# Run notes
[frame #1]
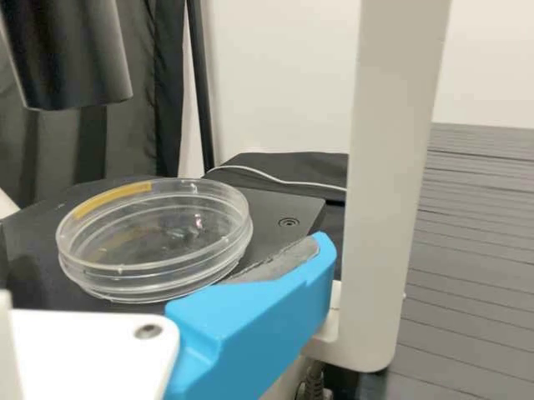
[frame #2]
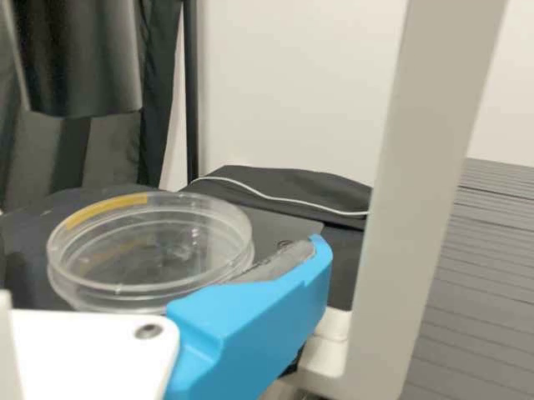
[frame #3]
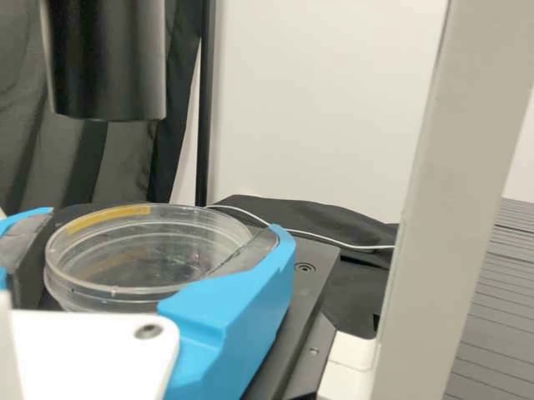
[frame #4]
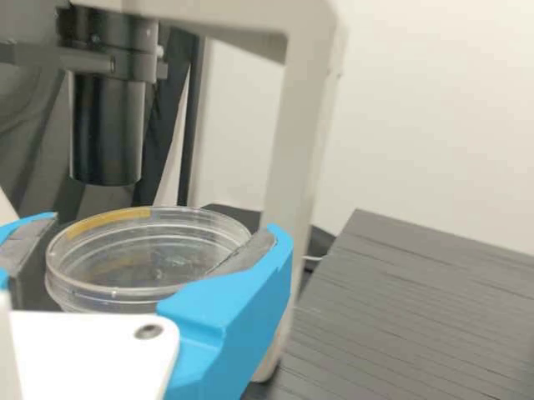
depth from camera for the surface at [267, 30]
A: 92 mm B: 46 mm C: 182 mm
C
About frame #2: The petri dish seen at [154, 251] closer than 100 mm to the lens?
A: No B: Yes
A
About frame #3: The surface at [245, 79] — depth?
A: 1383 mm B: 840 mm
B
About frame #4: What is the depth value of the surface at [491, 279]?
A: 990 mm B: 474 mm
B
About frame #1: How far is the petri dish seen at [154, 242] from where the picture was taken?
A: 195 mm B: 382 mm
A
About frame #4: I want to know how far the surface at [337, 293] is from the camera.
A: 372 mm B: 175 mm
A
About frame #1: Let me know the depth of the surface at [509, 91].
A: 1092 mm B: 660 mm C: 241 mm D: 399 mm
B
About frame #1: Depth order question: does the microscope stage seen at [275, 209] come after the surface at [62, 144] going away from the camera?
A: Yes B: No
B
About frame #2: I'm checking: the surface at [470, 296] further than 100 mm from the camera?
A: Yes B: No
A
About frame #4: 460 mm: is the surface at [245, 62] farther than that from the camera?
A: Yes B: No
A
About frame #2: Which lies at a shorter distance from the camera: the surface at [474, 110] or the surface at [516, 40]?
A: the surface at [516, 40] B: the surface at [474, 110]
B
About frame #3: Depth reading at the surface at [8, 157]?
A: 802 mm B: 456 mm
A
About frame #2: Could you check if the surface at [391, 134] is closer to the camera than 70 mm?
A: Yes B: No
B
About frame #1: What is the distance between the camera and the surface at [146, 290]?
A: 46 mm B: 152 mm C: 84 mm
B
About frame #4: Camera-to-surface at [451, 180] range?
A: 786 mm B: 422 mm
A
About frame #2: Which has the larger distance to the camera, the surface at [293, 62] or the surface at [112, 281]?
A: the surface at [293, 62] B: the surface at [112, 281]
A
